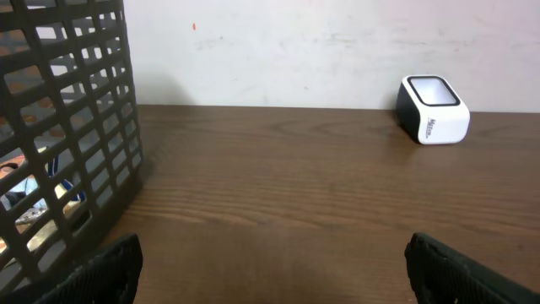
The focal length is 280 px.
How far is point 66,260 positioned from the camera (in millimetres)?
235

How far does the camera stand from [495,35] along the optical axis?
0.502 m

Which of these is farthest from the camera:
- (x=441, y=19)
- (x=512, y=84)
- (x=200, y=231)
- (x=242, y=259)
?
(x=512, y=84)

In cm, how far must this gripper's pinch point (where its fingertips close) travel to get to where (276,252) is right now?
20.2

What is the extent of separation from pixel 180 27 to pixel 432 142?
19.79 inches

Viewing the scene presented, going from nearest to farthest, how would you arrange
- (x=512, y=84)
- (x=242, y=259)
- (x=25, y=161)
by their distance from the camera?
(x=25, y=161)
(x=242, y=259)
(x=512, y=84)

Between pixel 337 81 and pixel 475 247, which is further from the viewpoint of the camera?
pixel 337 81

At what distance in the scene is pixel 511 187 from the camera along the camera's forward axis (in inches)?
14.44

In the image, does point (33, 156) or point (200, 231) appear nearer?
point (33, 156)

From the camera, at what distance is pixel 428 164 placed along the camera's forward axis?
1.365ft

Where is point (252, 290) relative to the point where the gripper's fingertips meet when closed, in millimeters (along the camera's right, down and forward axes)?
(-17, 93, 155)

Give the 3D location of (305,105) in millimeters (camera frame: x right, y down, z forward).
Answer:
(73, -101, 592)

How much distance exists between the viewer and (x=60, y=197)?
8.95 inches

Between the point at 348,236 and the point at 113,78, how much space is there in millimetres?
302

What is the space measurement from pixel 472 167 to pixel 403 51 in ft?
0.820

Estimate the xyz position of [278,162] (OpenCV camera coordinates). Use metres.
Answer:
(0.009, 0.015, 0.423)

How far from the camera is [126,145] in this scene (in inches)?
12.85

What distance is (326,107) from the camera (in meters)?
0.593

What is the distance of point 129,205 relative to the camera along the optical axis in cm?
34.5

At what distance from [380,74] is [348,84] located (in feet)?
0.213

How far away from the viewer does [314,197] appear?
35.7 cm

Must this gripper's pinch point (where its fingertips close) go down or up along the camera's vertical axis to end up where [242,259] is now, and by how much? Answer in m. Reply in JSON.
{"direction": "down", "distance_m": 0.075}

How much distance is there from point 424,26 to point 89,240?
1.989 ft

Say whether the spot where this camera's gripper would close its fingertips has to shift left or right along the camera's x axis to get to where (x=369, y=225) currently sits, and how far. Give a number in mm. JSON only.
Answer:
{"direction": "right", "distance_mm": 114}

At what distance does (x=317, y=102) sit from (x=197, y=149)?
27.7cm

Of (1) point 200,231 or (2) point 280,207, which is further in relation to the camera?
(2) point 280,207

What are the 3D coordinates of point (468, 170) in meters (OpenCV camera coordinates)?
(0.290, 0.026, 0.401)
